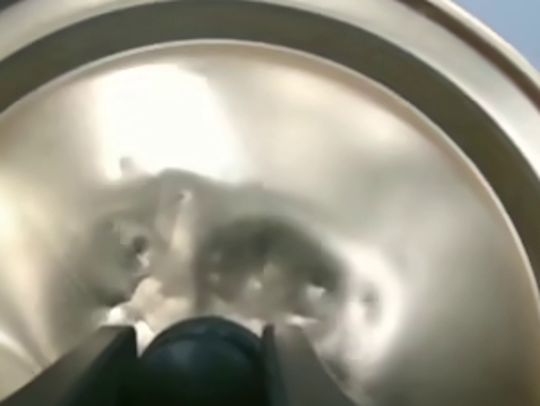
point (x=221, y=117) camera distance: 5.8 inches.
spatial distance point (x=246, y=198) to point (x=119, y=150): 1.1 inches.
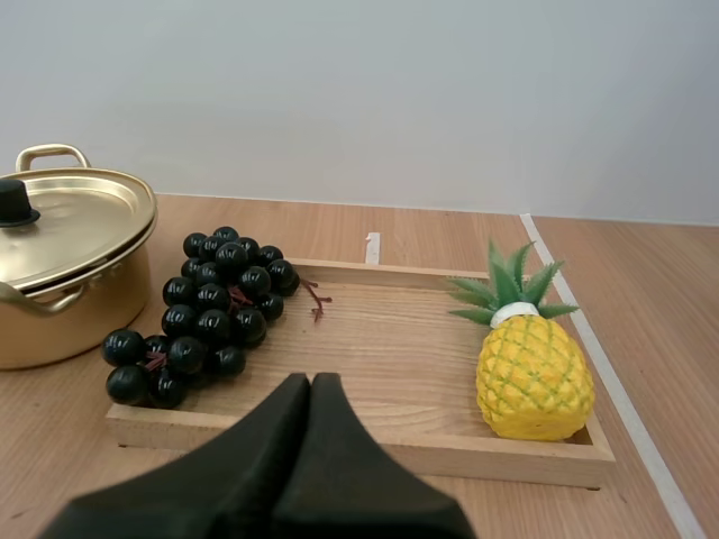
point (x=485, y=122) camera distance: 16.7 inches.
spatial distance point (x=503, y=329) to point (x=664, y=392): 5.4 inches.
